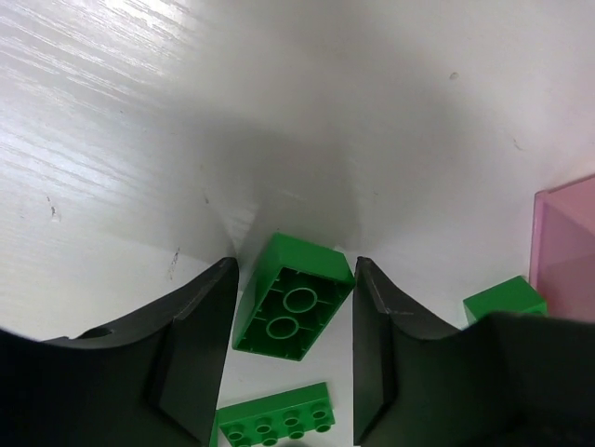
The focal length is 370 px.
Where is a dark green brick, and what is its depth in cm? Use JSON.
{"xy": [296, 298], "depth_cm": 14.0}
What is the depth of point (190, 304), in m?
0.10
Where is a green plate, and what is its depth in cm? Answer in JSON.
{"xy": [279, 419], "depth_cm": 20.3}
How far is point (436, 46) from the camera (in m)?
0.12
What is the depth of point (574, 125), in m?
0.14
